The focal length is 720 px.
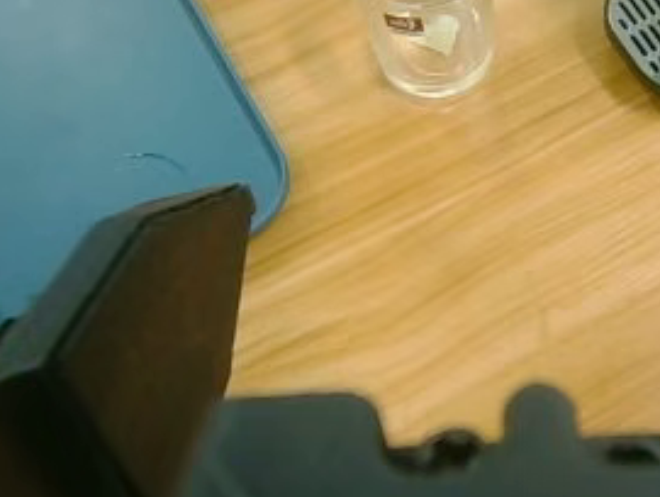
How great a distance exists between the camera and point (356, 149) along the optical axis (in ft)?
1.300

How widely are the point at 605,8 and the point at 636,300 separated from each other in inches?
6.27

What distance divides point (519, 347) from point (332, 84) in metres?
0.180

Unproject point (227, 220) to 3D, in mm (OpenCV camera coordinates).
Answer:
(-15, -4, 119)

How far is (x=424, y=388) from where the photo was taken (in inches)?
13.64

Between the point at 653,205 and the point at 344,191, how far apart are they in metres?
0.162

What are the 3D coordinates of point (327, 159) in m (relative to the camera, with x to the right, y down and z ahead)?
(-0.001, -0.048, 0.399)

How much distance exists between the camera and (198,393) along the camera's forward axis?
0.350 ft

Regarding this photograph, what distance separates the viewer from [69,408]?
8.4 cm

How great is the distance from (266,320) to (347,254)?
50mm

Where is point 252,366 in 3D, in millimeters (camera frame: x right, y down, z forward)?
(-36, 57, 371)

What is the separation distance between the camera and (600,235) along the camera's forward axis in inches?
13.74

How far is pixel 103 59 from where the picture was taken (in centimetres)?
44.6

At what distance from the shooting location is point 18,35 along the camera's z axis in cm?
46.4

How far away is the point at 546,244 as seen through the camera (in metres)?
0.354

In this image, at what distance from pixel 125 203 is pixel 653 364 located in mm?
282

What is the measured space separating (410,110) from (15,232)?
0.211 metres

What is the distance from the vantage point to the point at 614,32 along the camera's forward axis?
0.357 metres
